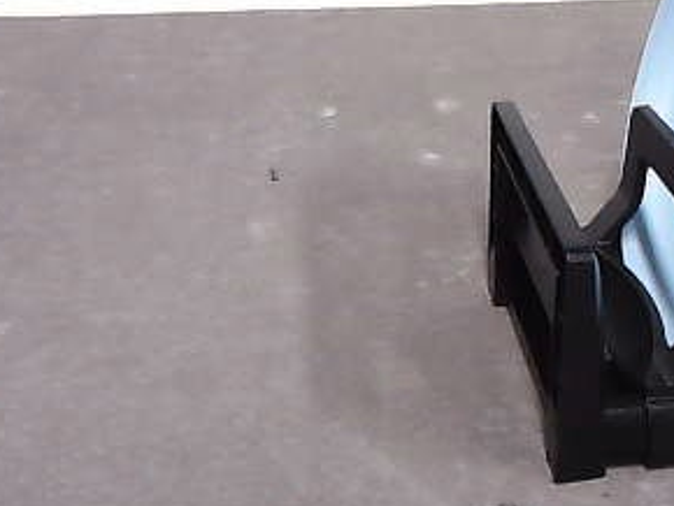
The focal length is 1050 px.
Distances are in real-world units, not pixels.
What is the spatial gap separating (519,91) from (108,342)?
30.5 cm

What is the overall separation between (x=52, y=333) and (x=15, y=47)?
349 mm

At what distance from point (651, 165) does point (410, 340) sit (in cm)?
10.7

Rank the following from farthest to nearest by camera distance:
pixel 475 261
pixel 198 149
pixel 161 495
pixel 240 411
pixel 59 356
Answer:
pixel 198 149
pixel 475 261
pixel 59 356
pixel 240 411
pixel 161 495

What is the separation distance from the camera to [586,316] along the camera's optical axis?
28.6cm

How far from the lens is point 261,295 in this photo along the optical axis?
1.373 feet

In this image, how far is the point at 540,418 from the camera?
1.113 feet

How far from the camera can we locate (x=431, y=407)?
1.144 ft

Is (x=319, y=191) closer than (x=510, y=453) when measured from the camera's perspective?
No

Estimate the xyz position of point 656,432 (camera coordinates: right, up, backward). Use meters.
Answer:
(0.096, -0.055, -0.308)

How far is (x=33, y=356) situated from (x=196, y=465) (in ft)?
0.296

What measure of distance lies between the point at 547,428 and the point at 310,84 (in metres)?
0.351

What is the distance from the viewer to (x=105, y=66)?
665mm

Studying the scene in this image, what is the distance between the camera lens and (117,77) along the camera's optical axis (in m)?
0.647

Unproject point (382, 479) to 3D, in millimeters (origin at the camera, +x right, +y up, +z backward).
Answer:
(13, -69, -318)

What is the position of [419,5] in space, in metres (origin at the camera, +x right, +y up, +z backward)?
(0.060, 0.176, -0.770)

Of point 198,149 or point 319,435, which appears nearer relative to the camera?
point 319,435

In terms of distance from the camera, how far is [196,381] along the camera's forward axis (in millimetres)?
371

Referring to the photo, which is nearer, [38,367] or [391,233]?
[38,367]

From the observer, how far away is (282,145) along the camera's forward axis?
1.805 ft

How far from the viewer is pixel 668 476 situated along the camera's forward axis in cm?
30.8

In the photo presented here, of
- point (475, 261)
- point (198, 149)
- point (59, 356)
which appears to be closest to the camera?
point (59, 356)

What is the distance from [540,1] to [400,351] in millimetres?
458
